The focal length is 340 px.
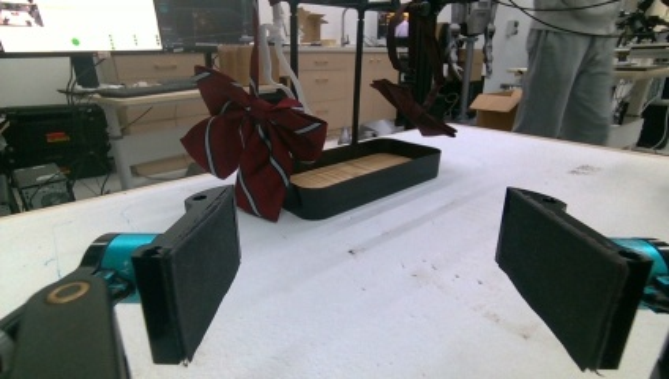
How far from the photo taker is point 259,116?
302mm

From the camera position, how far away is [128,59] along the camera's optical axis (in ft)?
6.977

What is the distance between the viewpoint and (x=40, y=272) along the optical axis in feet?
0.771

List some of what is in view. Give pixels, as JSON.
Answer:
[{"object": "striped bow tie", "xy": [251, 142]}]

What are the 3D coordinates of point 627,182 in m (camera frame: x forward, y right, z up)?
(0.387, 0.333, 0.008)

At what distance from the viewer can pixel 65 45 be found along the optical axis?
4.312ft

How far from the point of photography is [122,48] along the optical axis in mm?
1469

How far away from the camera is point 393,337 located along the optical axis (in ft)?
0.583

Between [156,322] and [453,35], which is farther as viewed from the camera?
[453,35]

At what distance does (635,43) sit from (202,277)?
6.704ft

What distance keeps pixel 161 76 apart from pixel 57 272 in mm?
2377

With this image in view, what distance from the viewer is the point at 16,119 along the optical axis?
2.014 meters

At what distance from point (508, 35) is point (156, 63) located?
3998 mm

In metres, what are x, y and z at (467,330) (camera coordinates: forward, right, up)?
(0.181, 0.071, -0.075)

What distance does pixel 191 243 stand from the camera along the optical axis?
0.249 ft

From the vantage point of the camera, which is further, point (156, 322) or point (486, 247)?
point (486, 247)

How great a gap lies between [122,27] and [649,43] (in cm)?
225.1

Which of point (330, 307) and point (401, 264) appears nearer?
point (330, 307)
